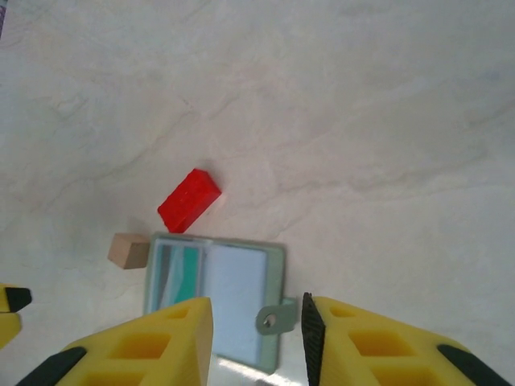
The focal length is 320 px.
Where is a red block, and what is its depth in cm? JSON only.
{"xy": [195, 193], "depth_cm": 30.2}
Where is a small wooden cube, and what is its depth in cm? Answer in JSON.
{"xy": [129, 247], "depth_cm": 32.3}
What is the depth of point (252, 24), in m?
0.319
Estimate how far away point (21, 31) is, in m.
0.576
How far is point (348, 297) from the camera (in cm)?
24.2
